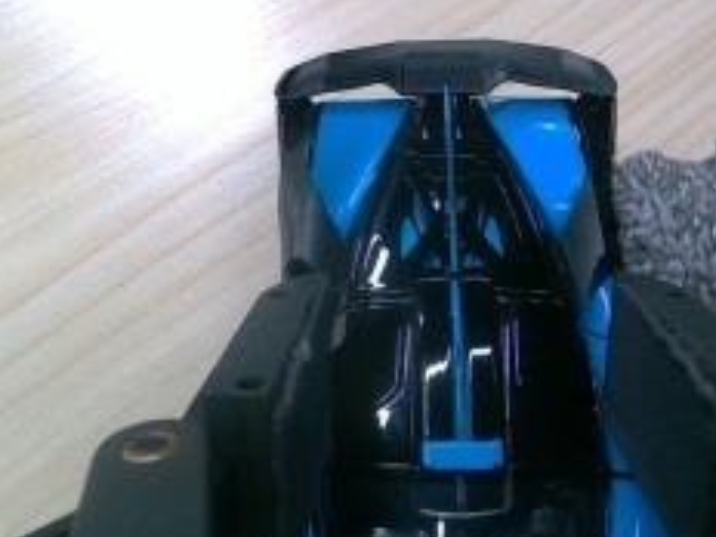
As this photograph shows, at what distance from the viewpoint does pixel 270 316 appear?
0.087 metres

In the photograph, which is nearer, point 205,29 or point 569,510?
point 569,510

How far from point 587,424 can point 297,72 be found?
8.6 cm

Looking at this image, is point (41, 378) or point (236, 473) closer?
point (236, 473)

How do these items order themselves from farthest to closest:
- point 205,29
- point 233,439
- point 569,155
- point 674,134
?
point 205,29
point 674,134
point 569,155
point 233,439

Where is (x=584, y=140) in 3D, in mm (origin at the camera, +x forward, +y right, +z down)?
(117, 40, -23)

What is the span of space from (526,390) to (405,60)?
0.242 feet

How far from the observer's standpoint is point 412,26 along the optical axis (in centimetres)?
19.6

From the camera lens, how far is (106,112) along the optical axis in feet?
0.608

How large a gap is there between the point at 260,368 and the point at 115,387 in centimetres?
7.9

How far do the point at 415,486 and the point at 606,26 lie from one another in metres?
0.157

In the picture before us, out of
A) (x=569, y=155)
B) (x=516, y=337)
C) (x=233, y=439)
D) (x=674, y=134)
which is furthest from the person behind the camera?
(x=674, y=134)

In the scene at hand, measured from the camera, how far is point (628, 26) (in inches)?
7.44

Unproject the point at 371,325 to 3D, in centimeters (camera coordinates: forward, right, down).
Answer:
(9.6, 0.2, 0.8)

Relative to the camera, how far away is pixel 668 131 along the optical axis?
166mm

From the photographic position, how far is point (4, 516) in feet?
0.423

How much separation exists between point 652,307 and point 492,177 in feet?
0.124

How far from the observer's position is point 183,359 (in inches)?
5.65

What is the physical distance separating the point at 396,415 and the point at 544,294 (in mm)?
28

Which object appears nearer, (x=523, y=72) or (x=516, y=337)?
(x=516, y=337)

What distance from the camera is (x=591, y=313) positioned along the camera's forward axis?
0.097 metres

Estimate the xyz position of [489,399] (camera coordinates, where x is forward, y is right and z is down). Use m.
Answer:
(0.088, 0.018, 0.018)

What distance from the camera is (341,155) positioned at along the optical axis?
12.0 centimetres
